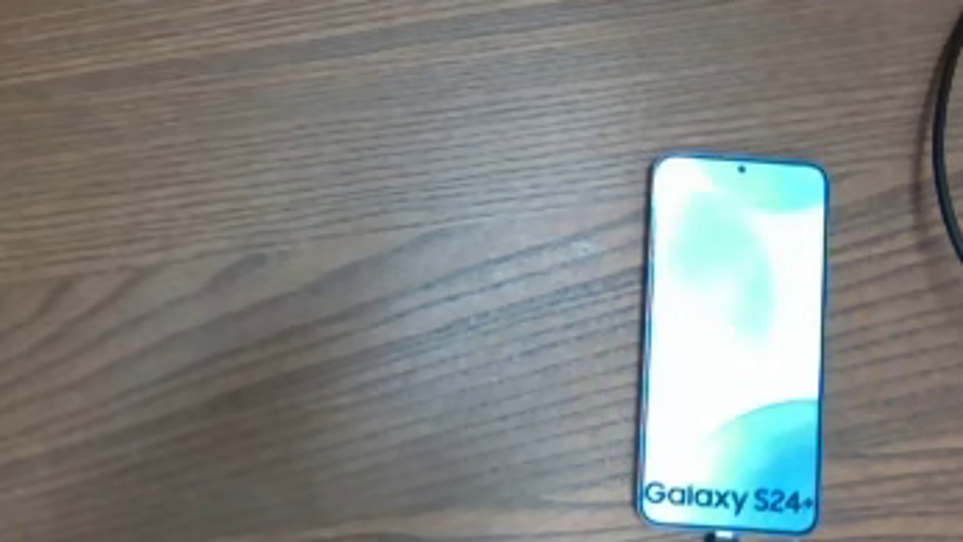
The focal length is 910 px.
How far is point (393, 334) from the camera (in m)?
0.39
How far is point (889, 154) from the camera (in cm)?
39.6
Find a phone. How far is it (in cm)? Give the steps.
Position in the image: (741, 207)
Edge pixels: (728, 528), (738, 156)
Size in the image = √((738 - 728)² + (528 - 156)²) = 372 px
Physical size ≈ 15.8 cm
Depth = focal length × physical size / size in the image = 910 × 15.8 / 372 = 38.7 cm
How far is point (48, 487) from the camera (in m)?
0.39
